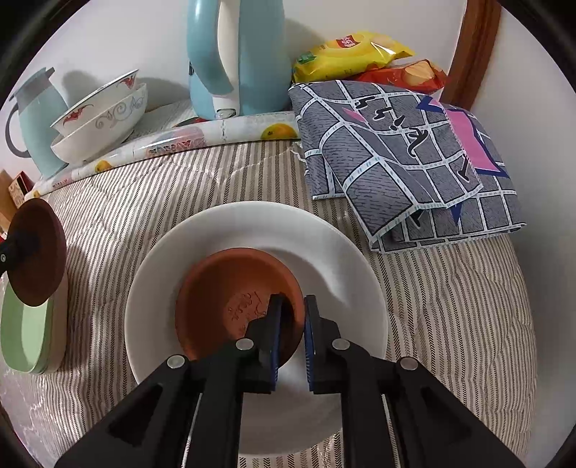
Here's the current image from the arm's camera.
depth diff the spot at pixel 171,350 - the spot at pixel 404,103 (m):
-0.082
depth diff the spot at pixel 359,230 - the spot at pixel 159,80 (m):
-0.095
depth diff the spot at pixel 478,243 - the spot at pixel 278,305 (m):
0.075
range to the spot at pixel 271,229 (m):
0.119
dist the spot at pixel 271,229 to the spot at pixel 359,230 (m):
0.092
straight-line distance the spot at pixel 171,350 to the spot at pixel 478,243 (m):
0.287
